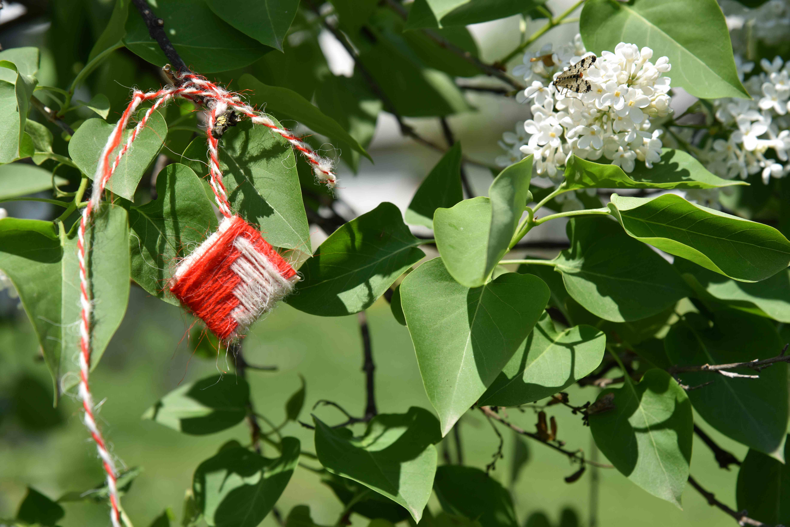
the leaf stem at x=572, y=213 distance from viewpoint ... 24.0 cm.
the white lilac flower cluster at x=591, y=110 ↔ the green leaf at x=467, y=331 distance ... 10.2 cm.
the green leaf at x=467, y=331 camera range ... 22.0 cm.
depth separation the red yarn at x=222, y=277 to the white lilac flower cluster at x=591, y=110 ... 3.5 cm.
